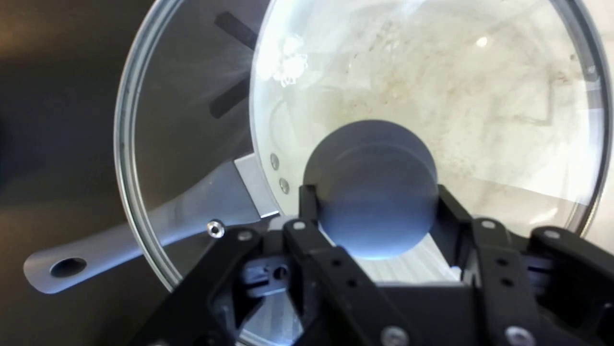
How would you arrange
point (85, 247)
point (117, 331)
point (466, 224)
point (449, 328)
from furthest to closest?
point (117, 331) > point (85, 247) > point (466, 224) > point (449, 328)

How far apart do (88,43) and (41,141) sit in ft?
0.378

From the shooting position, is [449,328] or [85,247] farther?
[85,247]

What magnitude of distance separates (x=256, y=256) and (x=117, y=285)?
0.339 meters

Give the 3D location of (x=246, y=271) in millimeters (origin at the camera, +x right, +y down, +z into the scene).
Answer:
(-19, 30, 109)

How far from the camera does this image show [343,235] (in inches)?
5.95

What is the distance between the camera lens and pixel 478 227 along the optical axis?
4.87 inches

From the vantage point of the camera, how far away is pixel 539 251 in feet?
0.381

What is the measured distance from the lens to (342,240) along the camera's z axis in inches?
5.96

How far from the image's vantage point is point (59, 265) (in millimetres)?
274

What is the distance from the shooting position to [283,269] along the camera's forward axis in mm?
118

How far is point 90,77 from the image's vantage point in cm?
33.0

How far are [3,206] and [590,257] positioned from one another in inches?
19.13

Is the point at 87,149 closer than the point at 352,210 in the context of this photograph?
No

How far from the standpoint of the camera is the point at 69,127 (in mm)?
348

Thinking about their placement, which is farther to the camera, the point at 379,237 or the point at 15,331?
the point at 15,331

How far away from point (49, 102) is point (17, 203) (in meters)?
0.118

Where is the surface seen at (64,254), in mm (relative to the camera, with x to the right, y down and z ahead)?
(-187, 62, 270)

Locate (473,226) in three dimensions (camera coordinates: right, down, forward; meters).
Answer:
(0.059, 0.018, 0.126)

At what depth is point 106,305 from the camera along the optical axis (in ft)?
1.262

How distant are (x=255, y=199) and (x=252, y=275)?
16.1cm

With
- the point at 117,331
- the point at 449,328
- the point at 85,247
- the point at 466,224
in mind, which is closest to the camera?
the point at 449,328

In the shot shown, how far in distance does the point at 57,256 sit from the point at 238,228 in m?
0.227
